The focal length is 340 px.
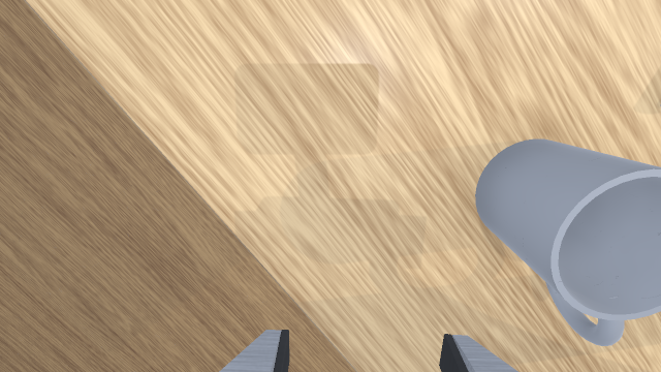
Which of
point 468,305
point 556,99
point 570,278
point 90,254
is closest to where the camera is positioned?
point 570,278

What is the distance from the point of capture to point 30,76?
3.335 feet

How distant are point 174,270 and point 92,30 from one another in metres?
1.144

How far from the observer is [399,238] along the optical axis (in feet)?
0.744

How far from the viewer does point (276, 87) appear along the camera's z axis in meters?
0.201

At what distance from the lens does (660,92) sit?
0.198 metres

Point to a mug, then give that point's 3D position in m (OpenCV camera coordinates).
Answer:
[597,240], at (0.151, 0.031, 0.191)

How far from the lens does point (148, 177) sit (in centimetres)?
109.7

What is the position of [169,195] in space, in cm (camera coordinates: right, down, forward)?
(-52.8, 3.2, 111.3)

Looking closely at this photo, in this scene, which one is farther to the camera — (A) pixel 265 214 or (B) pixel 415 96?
(A) pixel 265 214

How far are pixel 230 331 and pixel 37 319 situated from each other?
720 millimetres

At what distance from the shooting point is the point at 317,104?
204mm

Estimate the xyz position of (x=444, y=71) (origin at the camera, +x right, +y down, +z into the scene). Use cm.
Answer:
(6.6, -6.6, 19.7)

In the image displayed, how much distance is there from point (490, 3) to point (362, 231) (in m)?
0.152

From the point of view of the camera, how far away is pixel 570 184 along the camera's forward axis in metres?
0.144

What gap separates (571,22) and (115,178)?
1237 millimetres

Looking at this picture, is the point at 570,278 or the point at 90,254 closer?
the point at 570,278

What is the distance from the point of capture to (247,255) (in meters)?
1.169
